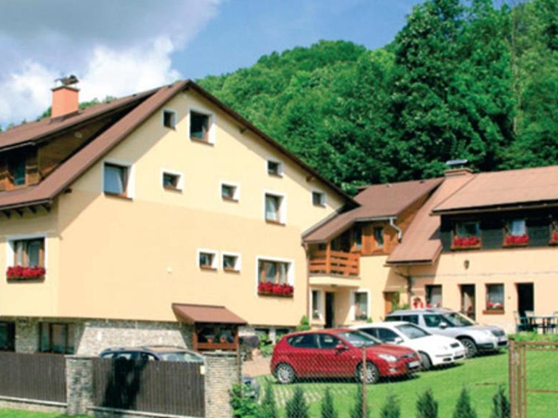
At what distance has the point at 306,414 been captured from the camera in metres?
17.4

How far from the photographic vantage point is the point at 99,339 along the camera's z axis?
33.8 metres

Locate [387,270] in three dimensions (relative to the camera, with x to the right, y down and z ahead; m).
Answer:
(4.82, 2.72, 42.60)

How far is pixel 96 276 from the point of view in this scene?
110ft

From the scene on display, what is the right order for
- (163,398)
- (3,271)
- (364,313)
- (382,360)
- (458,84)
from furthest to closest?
(458,84)
(364,313)
(3,271)
(382,360)
(163,398)

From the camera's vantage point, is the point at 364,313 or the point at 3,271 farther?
the point at 364,313

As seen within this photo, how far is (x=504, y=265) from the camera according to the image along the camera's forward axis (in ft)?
129

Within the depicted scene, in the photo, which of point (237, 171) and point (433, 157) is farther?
point (433, 157)

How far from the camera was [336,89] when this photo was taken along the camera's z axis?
2624 inches

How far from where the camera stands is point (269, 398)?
18.0 metres

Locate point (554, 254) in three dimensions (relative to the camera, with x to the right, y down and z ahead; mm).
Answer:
(10788, 1781, 37747)

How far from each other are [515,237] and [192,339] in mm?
13543

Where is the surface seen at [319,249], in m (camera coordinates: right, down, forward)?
(1.78, 1.78, 42.45)

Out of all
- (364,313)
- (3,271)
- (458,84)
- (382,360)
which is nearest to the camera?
(382,360)

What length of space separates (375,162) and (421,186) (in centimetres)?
1047

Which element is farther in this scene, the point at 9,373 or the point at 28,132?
the point at 28,132

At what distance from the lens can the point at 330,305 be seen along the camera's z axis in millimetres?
44146

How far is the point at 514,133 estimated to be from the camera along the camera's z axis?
189 feet

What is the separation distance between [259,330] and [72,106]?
12143mm

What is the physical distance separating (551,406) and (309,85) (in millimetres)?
60684

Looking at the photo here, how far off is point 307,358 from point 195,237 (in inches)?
511

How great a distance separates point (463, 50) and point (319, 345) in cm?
3772

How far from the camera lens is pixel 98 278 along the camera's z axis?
110 feet
